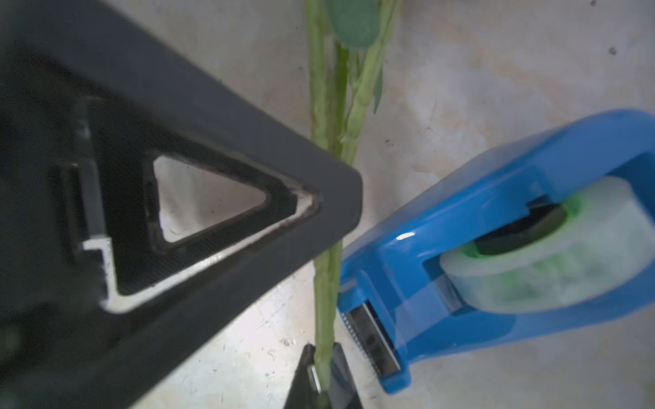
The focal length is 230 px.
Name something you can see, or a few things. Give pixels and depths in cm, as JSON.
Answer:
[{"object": "tape", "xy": [553, 279], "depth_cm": 6.0}]

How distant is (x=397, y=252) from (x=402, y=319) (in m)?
0.024

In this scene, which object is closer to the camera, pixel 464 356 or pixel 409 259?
pixel 409 259

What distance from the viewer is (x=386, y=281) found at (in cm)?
8.4

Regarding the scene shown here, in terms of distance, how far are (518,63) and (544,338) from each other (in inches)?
4.85

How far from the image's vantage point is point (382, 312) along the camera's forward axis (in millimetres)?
85

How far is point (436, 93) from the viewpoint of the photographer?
0.374 ft

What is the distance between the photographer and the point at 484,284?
0.225ft

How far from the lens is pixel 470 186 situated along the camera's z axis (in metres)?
0.074

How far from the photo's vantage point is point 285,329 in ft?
0.413

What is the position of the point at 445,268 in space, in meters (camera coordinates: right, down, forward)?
(0.041, 0.018, 0.078)

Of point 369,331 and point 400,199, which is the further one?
point 400,199

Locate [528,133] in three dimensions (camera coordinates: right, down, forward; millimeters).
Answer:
(97, -34, 109)

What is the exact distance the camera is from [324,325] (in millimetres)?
83

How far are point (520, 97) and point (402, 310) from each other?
0.359 feet

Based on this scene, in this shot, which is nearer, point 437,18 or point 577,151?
point 577,151

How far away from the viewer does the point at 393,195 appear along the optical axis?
0.117 meters

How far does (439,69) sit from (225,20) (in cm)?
11.8
